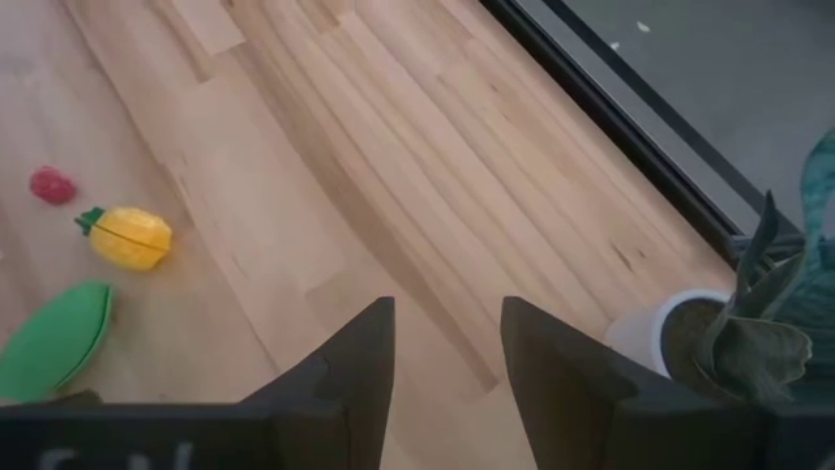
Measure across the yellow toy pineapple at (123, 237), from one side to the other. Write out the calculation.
True span ≈ 4.6 cm
Edge pixels: (123, 208), (123, 266)
Apparent span = 266 - 208 = 58 px
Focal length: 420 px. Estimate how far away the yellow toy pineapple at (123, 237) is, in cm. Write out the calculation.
Depth = focal length · true span / apparent span = 420 · 4.6 / 58 = 33.3 cm
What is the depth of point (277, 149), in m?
0.401
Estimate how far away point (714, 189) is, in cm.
41.0
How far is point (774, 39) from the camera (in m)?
1.707
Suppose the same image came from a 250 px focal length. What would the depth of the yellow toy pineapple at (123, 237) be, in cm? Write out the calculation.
Depth = focal length · true span / apparent span = 250 · 4.6 / 58 = 19.8 cm
